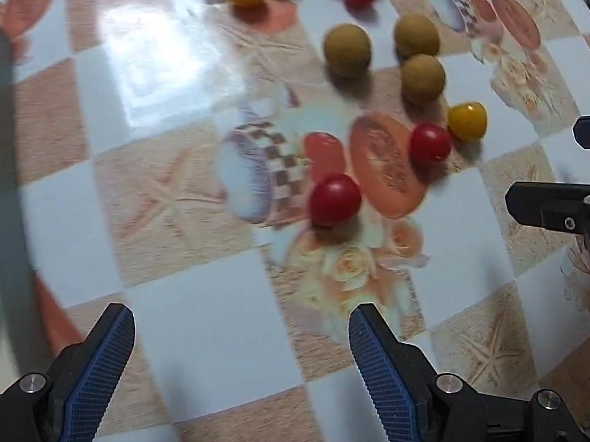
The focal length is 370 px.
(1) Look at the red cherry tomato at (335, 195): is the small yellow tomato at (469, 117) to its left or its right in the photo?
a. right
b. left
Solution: a.
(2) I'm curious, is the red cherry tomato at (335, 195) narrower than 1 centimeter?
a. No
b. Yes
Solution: a.
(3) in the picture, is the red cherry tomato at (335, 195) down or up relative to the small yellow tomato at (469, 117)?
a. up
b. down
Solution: b.
